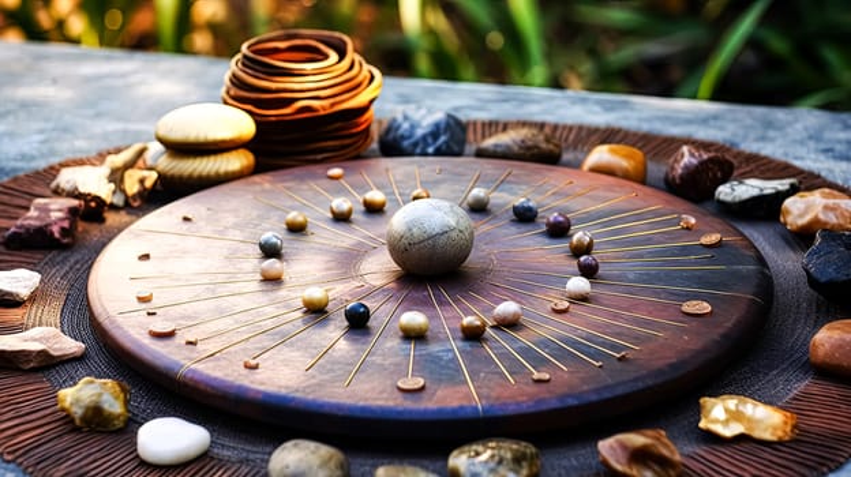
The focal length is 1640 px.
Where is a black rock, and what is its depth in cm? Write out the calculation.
Location: (423, 134)
Edges: (378, 138), (465, 132)
Span in the image = √((465 - 378)² + (138 - 132)²) = 87 px
True span ≈ 5.1 cm
Distance from the camera = focal length × true span / span in the image = 1640 × 5.1 / 87 = 96.1 cm
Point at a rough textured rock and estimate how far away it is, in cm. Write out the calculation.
Location: (756, 195)
Edges: (715, 199), (799, 188)
Span in the image = √((799 - 715)² + (199 - 188)²) = 85 px
True span ≈ 4.5 cm
Distance from the camera = focal length × true span / span in the image = 1640 × 4.5 / 85 = 86.8 cm
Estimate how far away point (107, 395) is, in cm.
68.1
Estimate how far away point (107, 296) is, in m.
0.755
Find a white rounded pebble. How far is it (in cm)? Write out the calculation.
Location: (171, 440)
Edges: (137, 442), (209, 439)
Span in the image = √((209 - 137)² + (442 - 439)²) = 72 px
True span ≈ 2.9 cm
Distance from the camera = focal length × true span / span in the image = 1640 × 2.9 / 72 = 66.1 cm
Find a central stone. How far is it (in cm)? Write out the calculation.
Location: (430, 237)
Edges: (387, 241), (472, 232)
Span in the image = √((472 - 387)² + (241 - 232)²) = 85 px
True span ≈ 3.9 cm
Distance from the camera = focal length × true span / span in the image = 1640 × 3.9 / 85 = 75.2 cm
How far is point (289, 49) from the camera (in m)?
0.965
